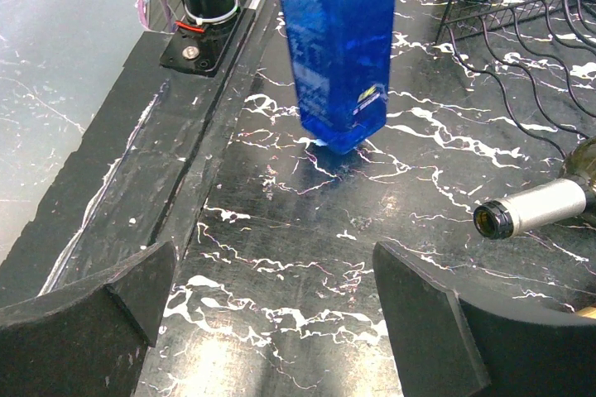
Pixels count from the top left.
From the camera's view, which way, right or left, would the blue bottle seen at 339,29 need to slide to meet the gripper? Left
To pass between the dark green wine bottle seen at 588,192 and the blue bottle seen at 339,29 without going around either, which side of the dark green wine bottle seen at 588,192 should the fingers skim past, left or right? Left
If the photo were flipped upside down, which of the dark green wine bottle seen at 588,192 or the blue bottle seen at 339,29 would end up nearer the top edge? The dark green wine bottle
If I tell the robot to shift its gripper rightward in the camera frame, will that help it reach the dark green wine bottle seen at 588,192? Yes
